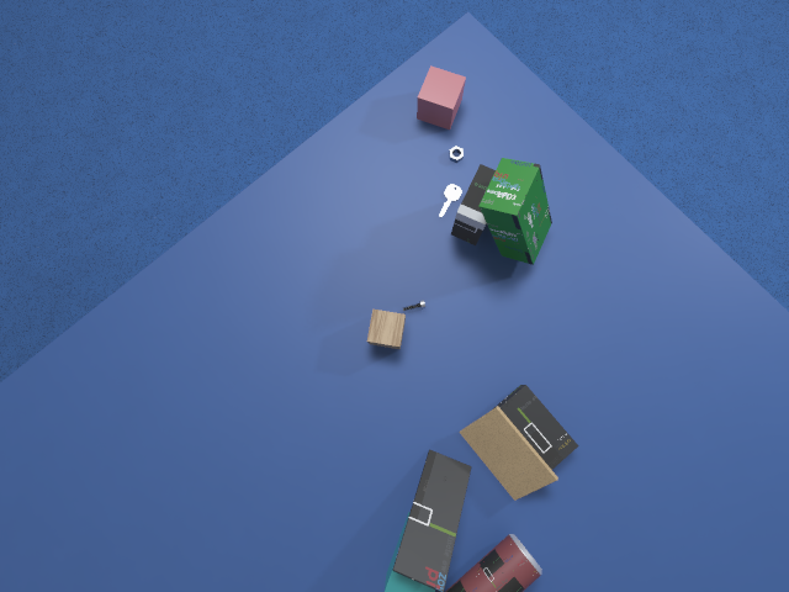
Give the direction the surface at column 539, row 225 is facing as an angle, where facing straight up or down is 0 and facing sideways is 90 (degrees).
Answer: 66 deg
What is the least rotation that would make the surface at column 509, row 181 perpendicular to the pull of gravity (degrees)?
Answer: 24 deg
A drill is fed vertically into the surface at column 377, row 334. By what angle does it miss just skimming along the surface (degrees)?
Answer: 89 deg
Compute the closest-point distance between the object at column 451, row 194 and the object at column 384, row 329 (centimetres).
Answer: 15.5 cm
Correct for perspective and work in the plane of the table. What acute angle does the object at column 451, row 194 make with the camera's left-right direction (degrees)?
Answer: 62 deg
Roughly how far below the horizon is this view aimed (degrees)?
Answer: 79 deg
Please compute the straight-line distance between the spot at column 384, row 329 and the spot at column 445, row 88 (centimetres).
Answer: 34.7 cm
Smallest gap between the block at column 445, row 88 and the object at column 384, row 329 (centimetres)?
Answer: 29.1 cm
